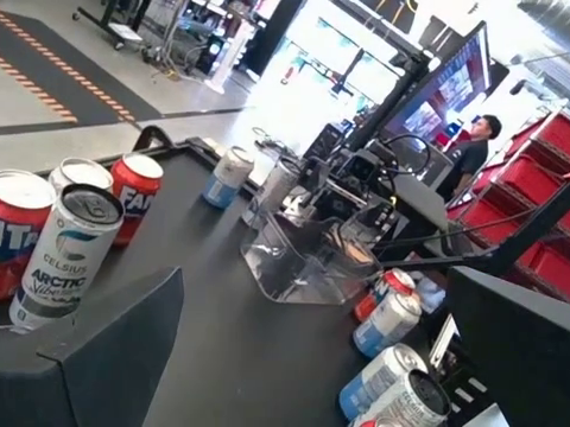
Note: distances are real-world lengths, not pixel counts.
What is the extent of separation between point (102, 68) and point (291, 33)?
8.122ft

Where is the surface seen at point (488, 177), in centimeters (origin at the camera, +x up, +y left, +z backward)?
(26.2, -147.6, -277.9)

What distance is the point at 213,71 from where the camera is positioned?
5.003 metres

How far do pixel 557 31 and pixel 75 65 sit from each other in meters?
4.182

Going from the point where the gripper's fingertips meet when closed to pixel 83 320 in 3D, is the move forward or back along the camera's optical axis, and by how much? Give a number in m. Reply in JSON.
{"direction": "back", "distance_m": 0.039}

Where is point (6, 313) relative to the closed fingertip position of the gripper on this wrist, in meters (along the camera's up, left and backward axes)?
(-0.081, 0.291, -0.273)

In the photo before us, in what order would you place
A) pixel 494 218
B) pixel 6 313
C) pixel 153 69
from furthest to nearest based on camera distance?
pixel 153 69 > pixel 494 218 > pixel 6 313

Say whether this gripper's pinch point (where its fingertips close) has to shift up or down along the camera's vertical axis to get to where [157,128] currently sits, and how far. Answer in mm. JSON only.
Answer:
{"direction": "up", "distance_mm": 209}

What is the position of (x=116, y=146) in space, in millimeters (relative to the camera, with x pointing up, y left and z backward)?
(429, 1077, -2458)

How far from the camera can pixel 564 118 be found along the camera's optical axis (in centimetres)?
219.0

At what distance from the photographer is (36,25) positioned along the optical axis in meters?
3.212

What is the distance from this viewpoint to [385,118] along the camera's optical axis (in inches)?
49.81

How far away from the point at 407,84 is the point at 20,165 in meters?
1.762

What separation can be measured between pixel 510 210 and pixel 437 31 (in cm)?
294.3

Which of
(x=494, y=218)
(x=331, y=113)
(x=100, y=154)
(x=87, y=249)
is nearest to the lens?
(x=87, y=249)

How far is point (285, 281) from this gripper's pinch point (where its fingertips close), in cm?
53.7

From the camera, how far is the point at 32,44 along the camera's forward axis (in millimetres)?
2891

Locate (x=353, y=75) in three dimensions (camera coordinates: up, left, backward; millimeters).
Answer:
(1709, -842, -4761)

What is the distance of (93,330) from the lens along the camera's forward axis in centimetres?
6.6

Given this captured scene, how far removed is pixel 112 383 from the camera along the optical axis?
0.070 m

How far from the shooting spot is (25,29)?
3.027 meters

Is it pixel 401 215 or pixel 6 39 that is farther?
pixel 6 39

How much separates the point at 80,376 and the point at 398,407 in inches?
16.56

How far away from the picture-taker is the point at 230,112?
4471 millimetres

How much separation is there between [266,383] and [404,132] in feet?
3.772

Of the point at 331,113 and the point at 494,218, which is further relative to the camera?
the point at 331,113
